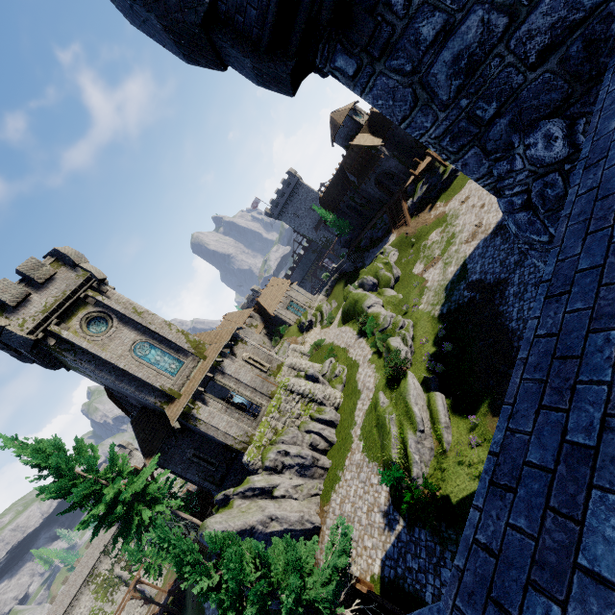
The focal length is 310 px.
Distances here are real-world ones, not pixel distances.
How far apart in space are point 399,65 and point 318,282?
239 feet

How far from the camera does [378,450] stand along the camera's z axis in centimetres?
1780

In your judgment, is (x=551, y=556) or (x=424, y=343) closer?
(x=551, y=556)

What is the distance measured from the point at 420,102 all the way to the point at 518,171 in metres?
1.87

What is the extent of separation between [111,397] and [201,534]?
14027 millimetres

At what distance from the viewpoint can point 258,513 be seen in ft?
62.6

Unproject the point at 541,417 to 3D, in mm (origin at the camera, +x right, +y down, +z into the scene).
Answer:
(1555, 731, 2043)

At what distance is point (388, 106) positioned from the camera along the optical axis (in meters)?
5.03

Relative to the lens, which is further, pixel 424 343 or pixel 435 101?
pixel 424 343

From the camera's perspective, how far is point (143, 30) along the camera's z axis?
5.30 m

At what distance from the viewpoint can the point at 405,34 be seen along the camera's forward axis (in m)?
4.25

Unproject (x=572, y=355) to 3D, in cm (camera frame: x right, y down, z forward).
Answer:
(180, 32, 209)

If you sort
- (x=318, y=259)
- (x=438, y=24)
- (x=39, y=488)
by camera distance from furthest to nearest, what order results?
(x=318, y=259) → (x=39, y=488) → (x=438, y=24)

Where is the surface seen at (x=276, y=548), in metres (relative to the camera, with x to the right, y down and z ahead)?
(-1.35, 10.42, 13.31)

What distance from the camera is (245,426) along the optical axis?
2372 centimetres

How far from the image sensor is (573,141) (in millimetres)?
4262

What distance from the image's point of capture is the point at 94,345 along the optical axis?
22.1m

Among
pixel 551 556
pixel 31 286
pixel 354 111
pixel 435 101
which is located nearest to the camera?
pixel 551 556

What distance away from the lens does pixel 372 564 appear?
1479 centimetres

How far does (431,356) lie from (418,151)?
107 ft

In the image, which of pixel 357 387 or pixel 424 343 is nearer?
pixel 424 343

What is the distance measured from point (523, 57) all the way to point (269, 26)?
342 centimetres

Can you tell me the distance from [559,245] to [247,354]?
27.9m
